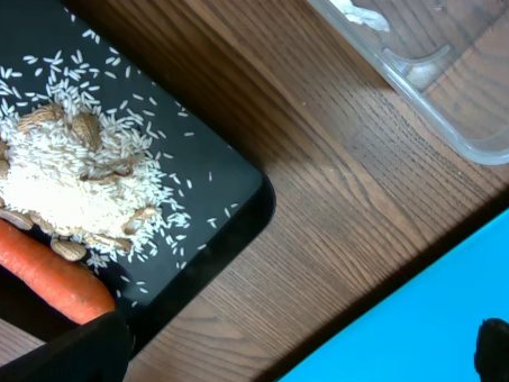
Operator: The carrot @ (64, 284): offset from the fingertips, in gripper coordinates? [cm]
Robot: left: 15.9 centimetres / down: 8.2 centimetres / forward: 12.0 centimetres
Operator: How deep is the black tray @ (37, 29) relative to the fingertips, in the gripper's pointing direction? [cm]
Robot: roughly 14.9 centimetres
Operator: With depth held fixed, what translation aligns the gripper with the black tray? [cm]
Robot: left: 14.7 centimetres / up: 7.0 centimetres
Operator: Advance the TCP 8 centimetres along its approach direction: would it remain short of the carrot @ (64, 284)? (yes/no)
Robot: yes
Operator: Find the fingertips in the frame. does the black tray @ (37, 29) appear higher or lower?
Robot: higher
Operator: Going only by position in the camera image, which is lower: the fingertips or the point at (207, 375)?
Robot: the point at (207, 375)
